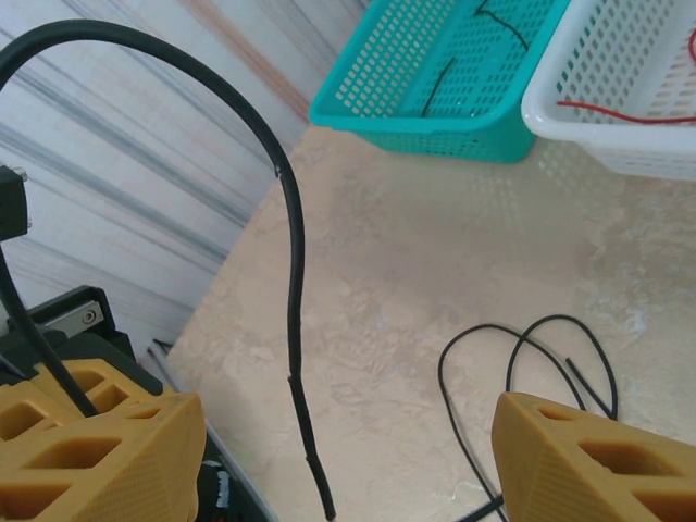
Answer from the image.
Prompt: What distance is the white basket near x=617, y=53 from the robot's fingertips in cm? Number only.
Response: 39.0

